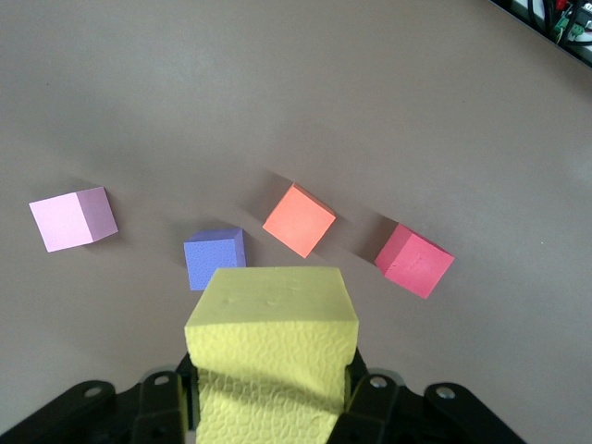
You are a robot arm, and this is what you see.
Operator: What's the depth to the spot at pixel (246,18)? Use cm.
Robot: 42.2 centimeters
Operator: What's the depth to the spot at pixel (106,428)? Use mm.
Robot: 103 millimeters
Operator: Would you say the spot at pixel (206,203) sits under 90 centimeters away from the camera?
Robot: Yes
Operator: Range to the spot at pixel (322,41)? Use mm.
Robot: 426 millimeters
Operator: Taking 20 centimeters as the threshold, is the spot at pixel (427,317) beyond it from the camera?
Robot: Yes
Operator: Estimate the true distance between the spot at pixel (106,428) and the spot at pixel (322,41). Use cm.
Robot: 43.6 centimeters
